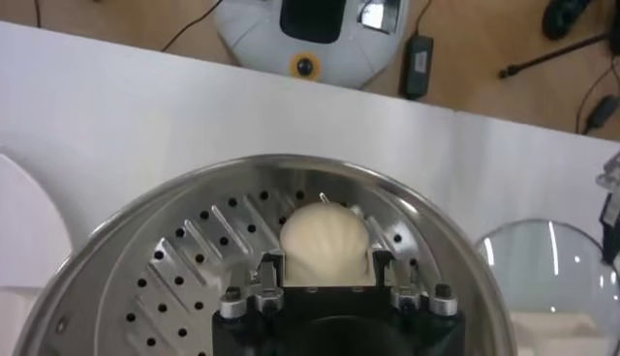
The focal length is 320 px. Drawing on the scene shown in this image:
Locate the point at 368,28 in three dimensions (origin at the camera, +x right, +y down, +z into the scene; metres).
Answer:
(0.161, -0.445, 0.909)

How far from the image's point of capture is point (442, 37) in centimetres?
116.3

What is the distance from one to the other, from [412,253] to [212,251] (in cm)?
16.1

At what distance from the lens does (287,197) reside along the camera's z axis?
25.0 centimetres

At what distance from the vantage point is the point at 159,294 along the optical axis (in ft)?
0.801

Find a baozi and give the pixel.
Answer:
[325, 244]

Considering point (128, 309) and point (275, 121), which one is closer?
point (128, 309)

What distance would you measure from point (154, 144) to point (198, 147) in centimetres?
5.0

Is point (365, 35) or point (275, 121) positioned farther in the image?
point (365, 35)

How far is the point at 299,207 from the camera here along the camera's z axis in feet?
0.826

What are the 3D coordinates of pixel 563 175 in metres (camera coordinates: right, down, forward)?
(0.355, -0.012, 0.447)

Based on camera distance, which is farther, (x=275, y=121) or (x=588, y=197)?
(x=588, y=197)

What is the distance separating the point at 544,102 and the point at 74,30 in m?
1.685

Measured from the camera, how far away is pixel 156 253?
9.49 inches

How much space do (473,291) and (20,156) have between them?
1.543ft

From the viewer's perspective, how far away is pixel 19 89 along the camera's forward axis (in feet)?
1.151

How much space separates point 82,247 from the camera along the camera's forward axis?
0.163m

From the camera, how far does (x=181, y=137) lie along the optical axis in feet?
1.238
